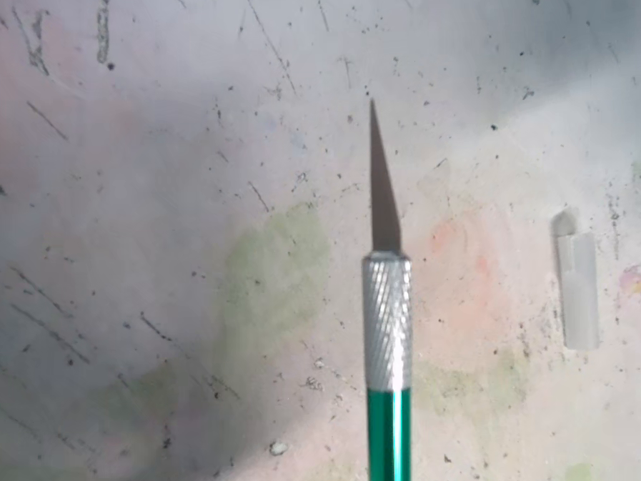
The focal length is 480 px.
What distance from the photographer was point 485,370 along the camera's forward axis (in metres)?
0.153

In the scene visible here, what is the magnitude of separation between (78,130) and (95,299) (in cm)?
3.6

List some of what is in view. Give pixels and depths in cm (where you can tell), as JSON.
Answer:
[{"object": "bare-bladed green knife", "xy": [389, 465]}, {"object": "worktop", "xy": [91, 168], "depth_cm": 12.4}]

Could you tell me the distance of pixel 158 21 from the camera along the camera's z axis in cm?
13.2

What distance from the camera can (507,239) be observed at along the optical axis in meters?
0.161

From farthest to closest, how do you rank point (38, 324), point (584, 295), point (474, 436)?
point (584, 295) > point (474, 436) > point (38, 324)

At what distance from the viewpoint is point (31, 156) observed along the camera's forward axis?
0.394ft

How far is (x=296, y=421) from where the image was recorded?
0.131 m

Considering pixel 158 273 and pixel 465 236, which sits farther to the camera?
pixel 465 236

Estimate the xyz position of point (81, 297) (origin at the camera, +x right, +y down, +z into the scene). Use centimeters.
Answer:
(-5.4, 1.3, 11.9)

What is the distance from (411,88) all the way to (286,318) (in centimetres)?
7.6

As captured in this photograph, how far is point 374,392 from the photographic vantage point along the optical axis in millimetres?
77

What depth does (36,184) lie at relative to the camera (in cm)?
12.0

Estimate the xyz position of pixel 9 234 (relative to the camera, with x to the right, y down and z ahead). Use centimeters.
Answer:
(-6.6, 0.0, 11.7)

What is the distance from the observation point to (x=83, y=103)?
12.5cm

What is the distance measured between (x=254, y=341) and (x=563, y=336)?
0.113m

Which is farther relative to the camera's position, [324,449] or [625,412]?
[625,412]

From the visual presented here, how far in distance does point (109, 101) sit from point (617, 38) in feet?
0.590
